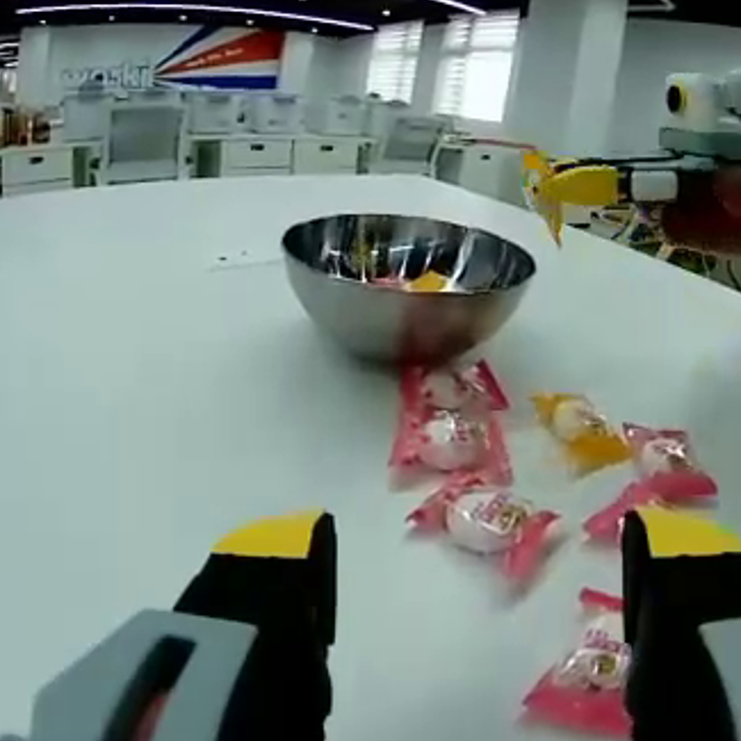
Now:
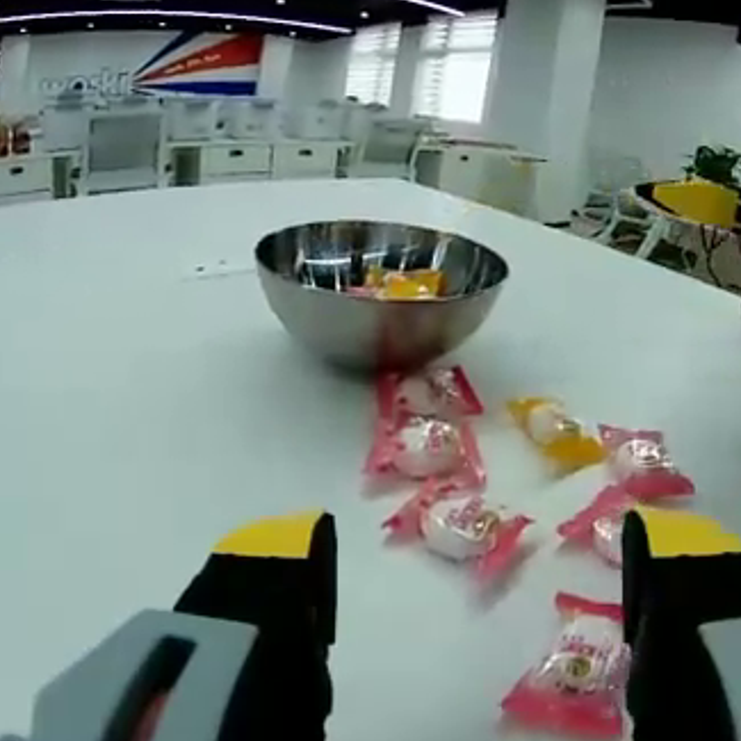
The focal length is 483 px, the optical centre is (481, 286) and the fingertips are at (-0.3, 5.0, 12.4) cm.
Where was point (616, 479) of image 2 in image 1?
[641, 477]
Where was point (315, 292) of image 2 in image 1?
[342, 283]
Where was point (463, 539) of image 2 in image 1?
[489, 532]
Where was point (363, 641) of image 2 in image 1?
[387, 635]
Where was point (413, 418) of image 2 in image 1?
[439, 411]
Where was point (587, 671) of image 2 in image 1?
[612, 668]
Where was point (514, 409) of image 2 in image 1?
[539, 405]
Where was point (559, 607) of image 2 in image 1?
[584, 603]
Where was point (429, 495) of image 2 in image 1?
[454, 489]
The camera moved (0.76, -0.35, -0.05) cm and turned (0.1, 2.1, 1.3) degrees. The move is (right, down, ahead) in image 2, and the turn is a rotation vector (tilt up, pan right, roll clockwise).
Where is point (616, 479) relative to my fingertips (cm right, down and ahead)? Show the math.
In image 1: (641, 477)
Lens distortion: too large to triangulate
Depth by eye ≈ 28.1 cm
Right of the camera ≈ 8.6 cm
Down from the camera ≈ 12.3 cm
From the fingertips = (right, down, depth) − fingertips = (8.6, 12.3, 28.1) − (-0.3, 5.0, 12.4) = (8.9, 7.3, 15.7) cm
Between the fingers? no
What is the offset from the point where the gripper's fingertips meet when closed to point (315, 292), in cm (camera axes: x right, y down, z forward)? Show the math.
In image 1: (342, 283)
Lens distortion: too large to triangulate
Depth by eye ≈ 28.3 cm
Right of the camera ≈ -10.1 cm
Down from the camera ≈ 0.4 cm
From the fingertips = (right, down, depth) − fingertips = (-10.1, 0.4, 28.3) − (-0.3, 5.0, 12.4) = (-9.8, -4.6, 15.9) cm
Between the fingers? no
